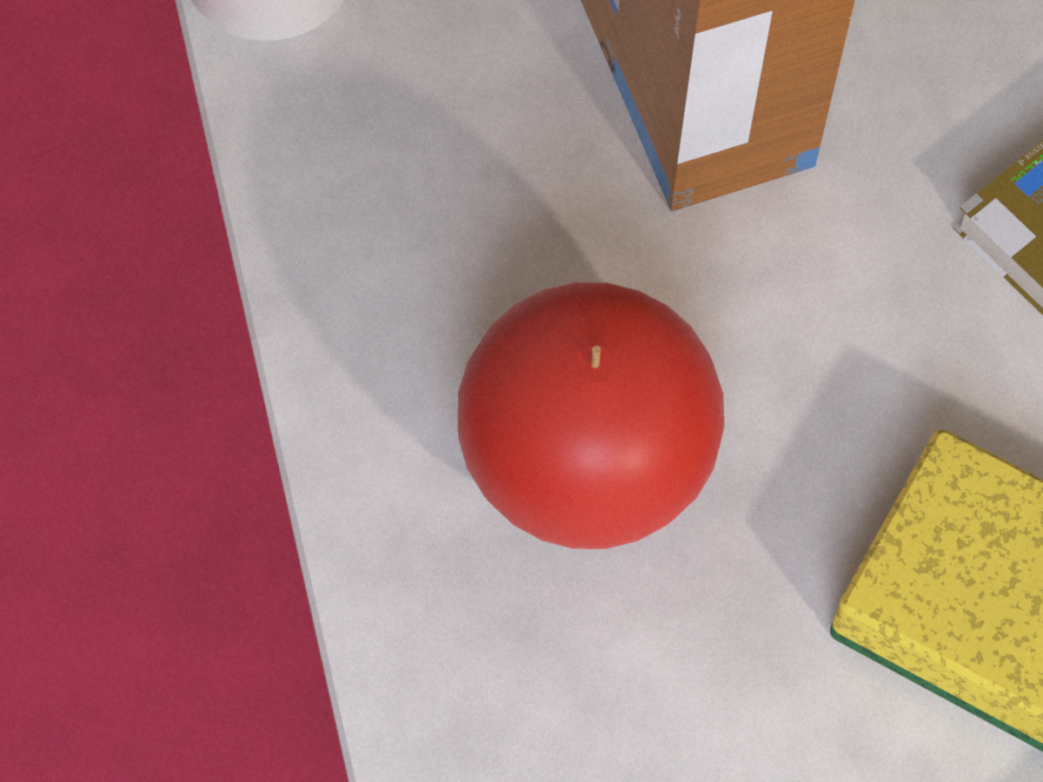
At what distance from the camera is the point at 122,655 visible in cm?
144.6

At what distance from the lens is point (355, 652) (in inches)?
32.19

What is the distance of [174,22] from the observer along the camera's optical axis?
1614 mm

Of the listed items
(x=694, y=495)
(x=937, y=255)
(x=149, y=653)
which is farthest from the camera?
(x=149, y=653)

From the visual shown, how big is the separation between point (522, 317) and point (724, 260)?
4.33 inches

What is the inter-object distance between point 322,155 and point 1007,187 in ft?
0.76

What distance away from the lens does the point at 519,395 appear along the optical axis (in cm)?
77.7

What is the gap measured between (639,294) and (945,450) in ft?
0.36

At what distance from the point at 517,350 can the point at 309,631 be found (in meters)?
0.70

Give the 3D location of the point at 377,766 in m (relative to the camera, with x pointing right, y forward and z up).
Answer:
(-0.044, 0.803, -0.116)

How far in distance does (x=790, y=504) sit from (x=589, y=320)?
0.10m

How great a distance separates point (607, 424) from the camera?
0.77 metres

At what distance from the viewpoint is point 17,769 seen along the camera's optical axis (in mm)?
1419

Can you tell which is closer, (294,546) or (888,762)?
(888,762)

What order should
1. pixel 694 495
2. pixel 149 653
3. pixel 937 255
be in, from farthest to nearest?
pixel 149 653, pixel 937 255, pixel 694 495

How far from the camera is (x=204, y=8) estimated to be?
0.91 m

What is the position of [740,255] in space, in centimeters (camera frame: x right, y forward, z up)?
(7.4, 87.6, 4.6)

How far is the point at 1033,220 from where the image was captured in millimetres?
866

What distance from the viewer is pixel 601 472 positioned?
77.2 centimetres

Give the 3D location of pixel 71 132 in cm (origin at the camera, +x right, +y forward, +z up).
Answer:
(-27.4, 158.1, 15.7)

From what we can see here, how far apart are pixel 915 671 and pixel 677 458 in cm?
10.4

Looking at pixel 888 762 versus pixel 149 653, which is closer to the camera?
pixel 888 762

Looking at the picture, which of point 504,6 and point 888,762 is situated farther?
point 504,6
